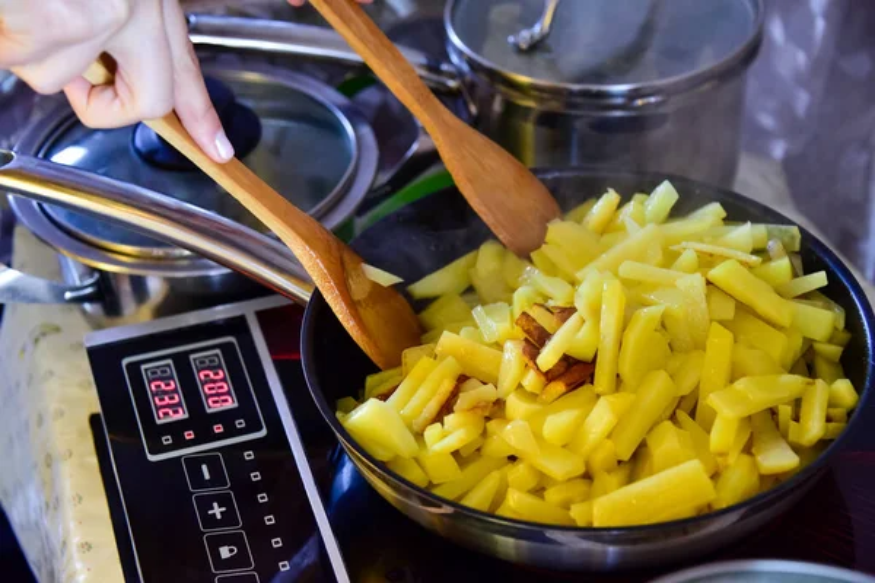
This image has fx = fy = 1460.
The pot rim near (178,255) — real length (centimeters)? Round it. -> Roughly 21 centimeters.
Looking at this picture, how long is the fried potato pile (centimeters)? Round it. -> 25 centimeters end to end.
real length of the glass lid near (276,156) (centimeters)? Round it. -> About 19 centimeters, I think.
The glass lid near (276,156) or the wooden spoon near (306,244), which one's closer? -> The nearer one is the wooden spoon.
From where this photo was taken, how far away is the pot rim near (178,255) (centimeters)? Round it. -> It's about 83 centimeters away.
